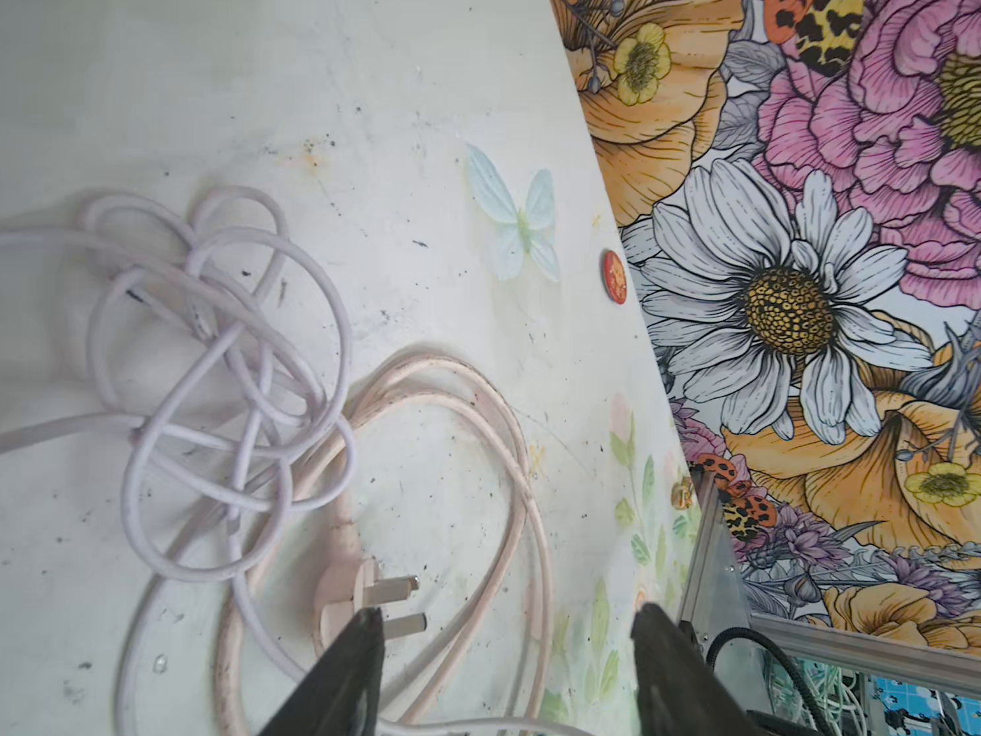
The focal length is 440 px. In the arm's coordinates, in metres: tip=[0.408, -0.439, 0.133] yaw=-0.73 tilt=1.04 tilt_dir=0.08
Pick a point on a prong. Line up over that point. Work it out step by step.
Prong: at (393, 588)
Spot straight below the gripper: (268, 571)
Error right in the image ≈ 0.033 m
Error up in the image ≈ -0.007 m
Image right, in the arm's axes = (cos(yaw), sin(yaw)) = (cos(-0.73), sin(-0.73)) = (0.745, -0.667)
Image up, in the arm's axes = (-sin(yaw), cos(yaw)) = (0.667, 0.745)
Move = error right × image right + error up × image up = 0.033 × (0.745, -0.667) + (-0.007) × (0.667, 0.745) = (0.020, -0.027) m
Target = tip + move = (0.408, -0.439) + (0.020, -0.027) = (0.428, -0.466) m
Distance to move = √(0.020² + (-0.027)²) = 0.034 m
Lined up before the move (within 0.02 m)? 0.034 ≥ 0.02, so no
